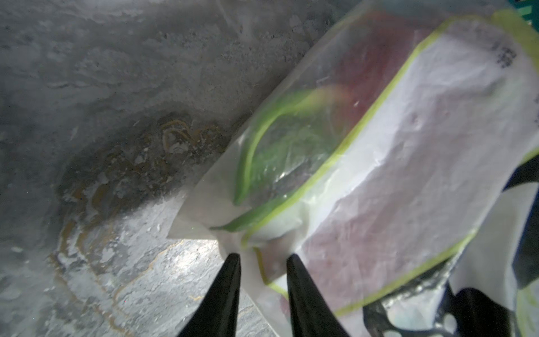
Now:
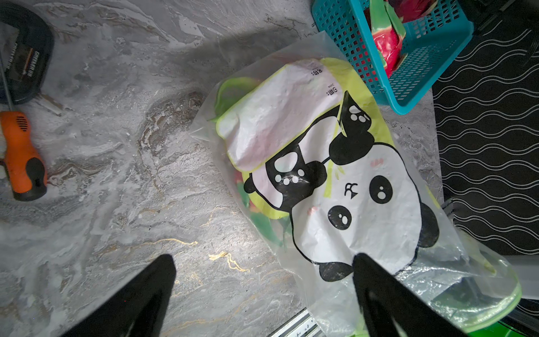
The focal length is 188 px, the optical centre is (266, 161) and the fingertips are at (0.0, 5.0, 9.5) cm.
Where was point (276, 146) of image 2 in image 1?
[393, 269]
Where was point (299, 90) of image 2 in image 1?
[457, 115]
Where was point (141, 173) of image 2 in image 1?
[77, 318]
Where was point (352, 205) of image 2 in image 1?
out of view
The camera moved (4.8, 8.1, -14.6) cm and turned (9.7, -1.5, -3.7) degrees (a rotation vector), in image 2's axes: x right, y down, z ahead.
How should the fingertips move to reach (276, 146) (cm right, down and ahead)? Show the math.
Same point in image 1: (393, 269)
Lens distortion: small
With the camera's turn undone = (393, 269) rotated by (-9.7, 1.5, 3.7) degrees = (408, 329)
Parallax in y = 329 - 146 = 183 px
Pixels from centre = 329 - 161 = 168 px
Depth = (focal length * move down - pixels from centre * move ahead) / parallax = (188 * 8.1 - 168 * (-14.6)) / 183 = (1522.8 - (-2452.8)) / 183 = 3975.6 / 183 = 21.7 cm
Right of the camera = (x - centre x) * depth / focal length = (276 - 266) * 21.7 / 188 = 1.2 cm
Down from the camera = (y - centre y) * depth / focal length = (146 - 161) * 21.7 / 188 = -1.7 cm
From the fingertips = (right, down, depth) - fingertips = (1.2, -1.7, 21.7) - (0.0, 5.0, 9.5) = (1.2, -6.7, 12.2) cm
Would the fingertips close on that exact spot? no
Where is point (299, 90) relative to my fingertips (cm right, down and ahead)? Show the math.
Same point in image 1: (457, 115)
Lens distortion: small
With the camera's turn undone = (457, 115) rotated by (-9.7, 1.5, 3.7) degrees = (465, 159)
Parallax in x = 465 - 299 = 166 px
Pixels from centre = 465 - 266 = 199 px
Depth = (focal length * move right - pixels from centre * move ahead) / parallax = (188 * 4.8 - 199 * (-14.6)) / 166 = (902.4 - (-2905.4)) / 166 = 3807.8 / 166 = 22.9 cm
Right of the camera ≈ 4.0 cm
Down from the camera ≈ -8.1 cm
From the fingertips = (right, down, depth) - fingertips = (4.0, -8.1, 22.9) - (0.0, 5.0, 9.5) = (4.0, -13.1, 13.4) cm
Would the fingertips close on that exact spot? no
